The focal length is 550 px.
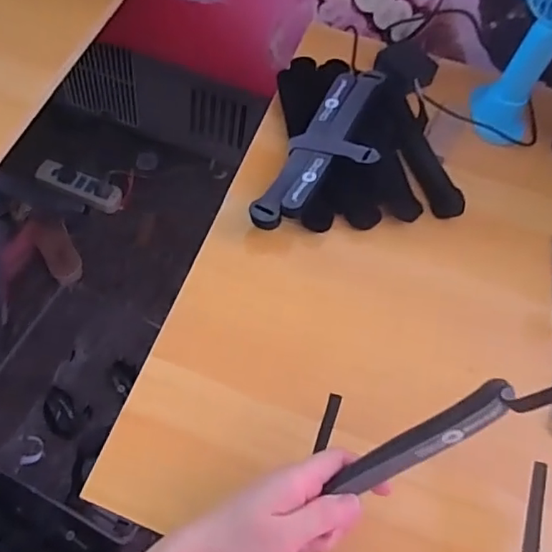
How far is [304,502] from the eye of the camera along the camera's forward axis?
353 mm

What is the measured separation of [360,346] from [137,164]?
810 millimetres

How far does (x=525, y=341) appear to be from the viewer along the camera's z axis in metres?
0.510

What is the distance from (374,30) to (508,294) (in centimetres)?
38.4

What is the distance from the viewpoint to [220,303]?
492 mm

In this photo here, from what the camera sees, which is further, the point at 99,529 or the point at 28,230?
the point at 28,230

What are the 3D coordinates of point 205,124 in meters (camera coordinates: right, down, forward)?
(-0.139, -0.288, 1.038)

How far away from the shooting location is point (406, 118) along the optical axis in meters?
0.595

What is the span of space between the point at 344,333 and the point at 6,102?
1.443 ft

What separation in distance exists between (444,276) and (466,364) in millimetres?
84

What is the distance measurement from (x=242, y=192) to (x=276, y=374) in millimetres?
179

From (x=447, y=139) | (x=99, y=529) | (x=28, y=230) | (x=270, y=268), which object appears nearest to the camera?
(x=270, y=268)

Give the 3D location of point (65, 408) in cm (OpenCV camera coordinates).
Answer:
(-34.5, 21.5, 85.0)

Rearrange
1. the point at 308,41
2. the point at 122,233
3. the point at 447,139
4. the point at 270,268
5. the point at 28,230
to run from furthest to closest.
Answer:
1. the point at 122,233
2. the point at 28,230
3. the point at 308,41
4. the point at 447,139
5. the point at 270,268

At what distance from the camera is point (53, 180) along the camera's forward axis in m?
1.091

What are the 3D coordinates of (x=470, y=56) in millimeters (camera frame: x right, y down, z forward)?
(227, -264, 704)

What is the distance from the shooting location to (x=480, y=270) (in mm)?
541

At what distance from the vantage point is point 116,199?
3.560ft

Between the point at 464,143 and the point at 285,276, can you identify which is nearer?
the point at 285,276

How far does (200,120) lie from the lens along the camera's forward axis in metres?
1.036

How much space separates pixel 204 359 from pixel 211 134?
0.681 metres

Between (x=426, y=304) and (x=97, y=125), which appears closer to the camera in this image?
(x=426, y=304)

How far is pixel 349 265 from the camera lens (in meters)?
0.533
